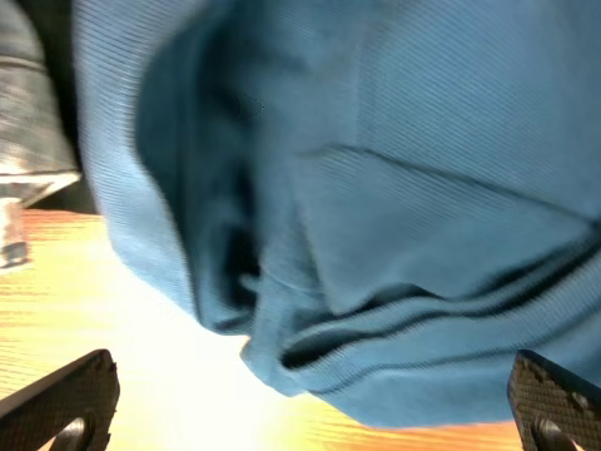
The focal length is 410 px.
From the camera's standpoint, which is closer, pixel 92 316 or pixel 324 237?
pixel 324 237

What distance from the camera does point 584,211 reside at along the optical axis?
158 millimetres

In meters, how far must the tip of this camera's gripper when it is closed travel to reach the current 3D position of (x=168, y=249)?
0.084

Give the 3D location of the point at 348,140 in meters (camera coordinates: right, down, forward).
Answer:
(0.019, -0.033, 0.159)

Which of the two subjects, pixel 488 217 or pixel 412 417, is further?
pixel 412 417

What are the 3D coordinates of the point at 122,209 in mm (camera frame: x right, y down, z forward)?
(-61, -5, 142)

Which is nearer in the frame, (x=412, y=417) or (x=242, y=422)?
(x=412, y=417)

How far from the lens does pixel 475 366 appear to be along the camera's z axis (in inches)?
7.65

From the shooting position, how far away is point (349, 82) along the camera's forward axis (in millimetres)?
146

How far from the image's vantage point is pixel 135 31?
105 millimetres

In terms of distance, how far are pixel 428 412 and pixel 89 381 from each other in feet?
0.622

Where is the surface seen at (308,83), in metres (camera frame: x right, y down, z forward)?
(0.003, -0.053, 0.152)

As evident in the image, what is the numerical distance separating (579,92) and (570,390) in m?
0.112

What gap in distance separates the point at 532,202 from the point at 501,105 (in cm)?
4.3

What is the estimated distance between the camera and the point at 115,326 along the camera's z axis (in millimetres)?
255

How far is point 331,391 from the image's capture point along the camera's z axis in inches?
8.32

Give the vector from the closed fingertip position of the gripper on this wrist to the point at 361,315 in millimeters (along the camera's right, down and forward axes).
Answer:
(26, 8, 93)

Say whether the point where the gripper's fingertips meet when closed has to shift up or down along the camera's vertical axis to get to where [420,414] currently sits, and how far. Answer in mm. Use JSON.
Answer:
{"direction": "down", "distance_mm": 70}

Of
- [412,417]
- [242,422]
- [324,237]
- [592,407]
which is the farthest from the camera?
[242,422]

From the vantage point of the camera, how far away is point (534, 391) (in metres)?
0.083

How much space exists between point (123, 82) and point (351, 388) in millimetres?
176

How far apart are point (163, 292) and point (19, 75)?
0.302 feet

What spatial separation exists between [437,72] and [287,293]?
0.111 meters

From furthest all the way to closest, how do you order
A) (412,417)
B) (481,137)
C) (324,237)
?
1. (412,417)
2. (324,237)
3. (481,137)

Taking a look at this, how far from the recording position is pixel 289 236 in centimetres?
18.2

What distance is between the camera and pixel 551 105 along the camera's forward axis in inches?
5.51

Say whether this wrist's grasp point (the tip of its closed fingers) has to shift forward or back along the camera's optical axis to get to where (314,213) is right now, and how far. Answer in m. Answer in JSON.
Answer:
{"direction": "forward", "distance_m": 0.075}
